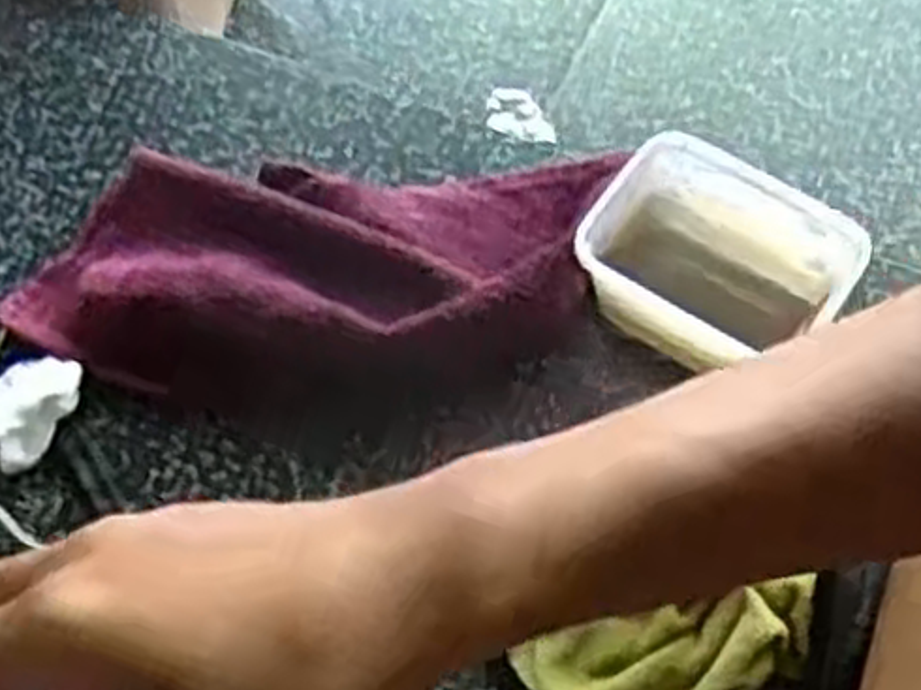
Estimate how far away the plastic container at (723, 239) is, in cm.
58.5
